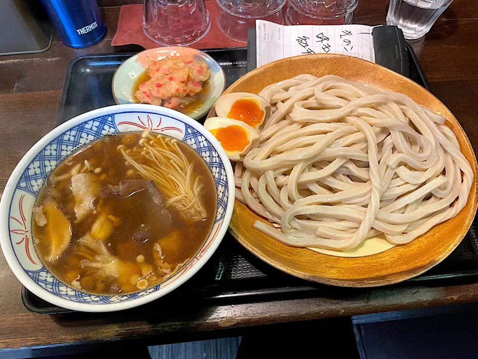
| direct distance the pork slice in broth at pixel (142,205)–the paper slip with handwriting at pixel (312,41) | 10.9 inches |
| depth to the paper slip with handwriting | 18.7 inches |
| the soft-boiled egg half at pixel (233,136) or the drinking glass at pixel (242,24) farther away | the drinking glass |
| point (34,264) depth | 11.2 inches |
| point (287,105)-the pork slice in broth at pixel (142,205) closer to camera | the pork slice in broth at pixel (142,205) |
| point (44,196) z-depth | 12.3 inches |
